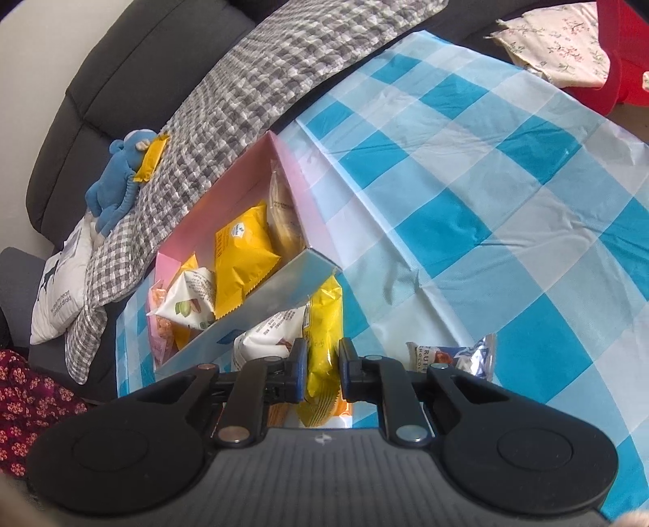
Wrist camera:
Prompt: Determine whether the spot at (210,182) is located at a distance greater than 0.2 meters from the camera.
Response: yes

Prompt: Between the spot at (141,318) and the spot at (183,358), which is nearer the lens?
Response: the spot at (183,358)

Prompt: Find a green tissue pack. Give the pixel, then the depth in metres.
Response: I can't see the green tissue pack here.

